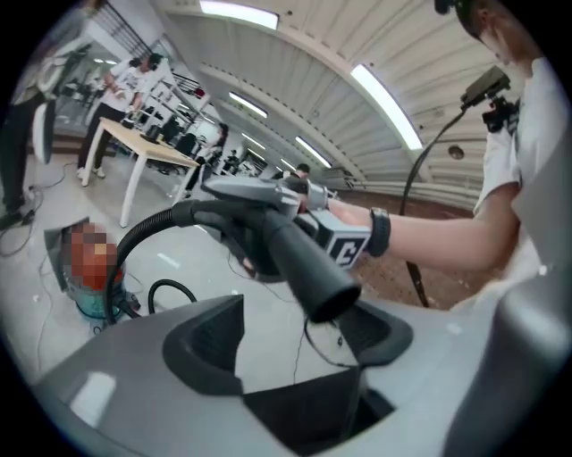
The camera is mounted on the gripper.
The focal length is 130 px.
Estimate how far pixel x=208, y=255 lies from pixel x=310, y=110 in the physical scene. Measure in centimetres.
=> 311.3 cm
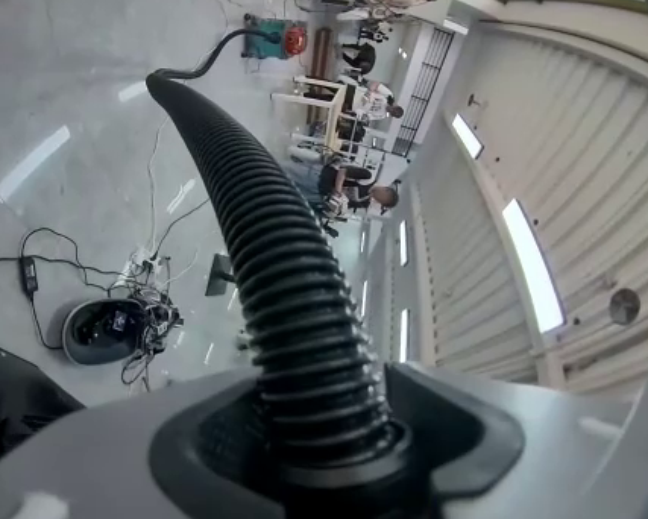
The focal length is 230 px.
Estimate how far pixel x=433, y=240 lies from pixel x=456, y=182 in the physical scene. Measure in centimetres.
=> 108.6 cm
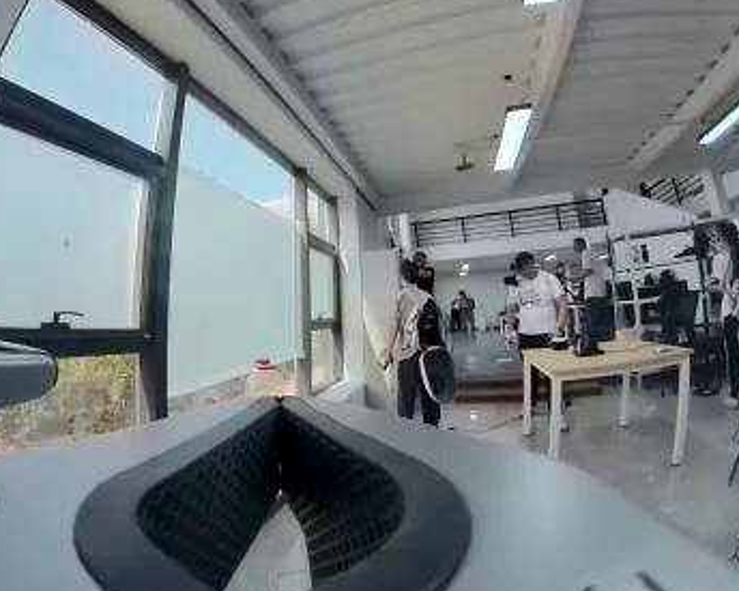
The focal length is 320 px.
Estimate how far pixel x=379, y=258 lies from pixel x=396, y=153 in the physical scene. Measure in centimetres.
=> 114.9 cm
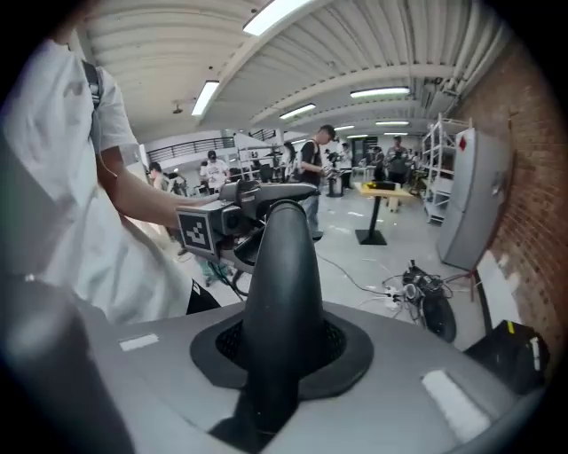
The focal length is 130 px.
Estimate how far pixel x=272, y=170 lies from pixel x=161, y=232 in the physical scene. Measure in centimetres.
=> 324.4 cm
